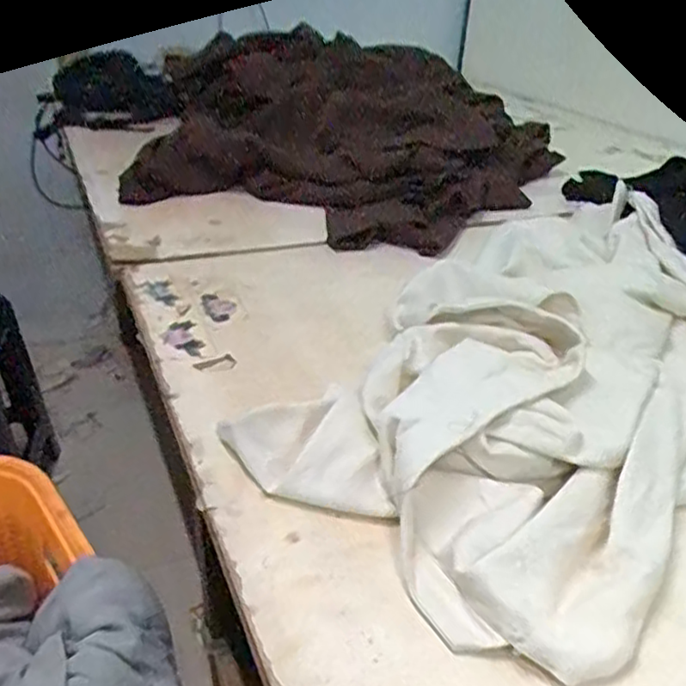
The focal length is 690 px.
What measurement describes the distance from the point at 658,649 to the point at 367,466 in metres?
0.213

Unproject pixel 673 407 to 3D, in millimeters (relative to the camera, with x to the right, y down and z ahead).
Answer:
(262, 52, 550)

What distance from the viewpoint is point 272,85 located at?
56.06 inches

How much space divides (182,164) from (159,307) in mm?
404

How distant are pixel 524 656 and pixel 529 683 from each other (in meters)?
0.015

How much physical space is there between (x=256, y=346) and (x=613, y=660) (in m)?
0.420

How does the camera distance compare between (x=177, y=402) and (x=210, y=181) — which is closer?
(x=177, y=402)

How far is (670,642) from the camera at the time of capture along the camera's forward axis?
1.341 feet

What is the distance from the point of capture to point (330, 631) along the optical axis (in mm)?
412

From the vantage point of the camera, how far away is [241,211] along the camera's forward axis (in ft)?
2.939

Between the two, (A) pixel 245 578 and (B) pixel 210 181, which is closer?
(A) pixel 245 578

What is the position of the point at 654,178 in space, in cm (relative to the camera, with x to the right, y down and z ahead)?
(40.8, -21.5, 90.6)

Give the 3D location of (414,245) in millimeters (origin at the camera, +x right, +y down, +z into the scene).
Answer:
(96, -130, 924)

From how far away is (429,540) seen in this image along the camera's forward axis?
0.452 metres

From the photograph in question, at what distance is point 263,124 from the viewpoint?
1.163 m

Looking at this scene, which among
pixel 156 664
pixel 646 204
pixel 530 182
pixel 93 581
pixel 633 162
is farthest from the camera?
pixel 633 162

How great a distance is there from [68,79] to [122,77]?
129 millimetres

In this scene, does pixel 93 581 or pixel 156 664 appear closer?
pixel 156 664

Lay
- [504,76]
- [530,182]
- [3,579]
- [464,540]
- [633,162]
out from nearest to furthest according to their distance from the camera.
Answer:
[464,540], [3,579], [530,182], [633,162], [504,76]

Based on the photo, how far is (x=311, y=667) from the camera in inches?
15.37

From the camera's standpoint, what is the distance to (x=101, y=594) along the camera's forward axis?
593mm

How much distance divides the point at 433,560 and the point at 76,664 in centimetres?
29.9

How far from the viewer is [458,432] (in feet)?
1.542
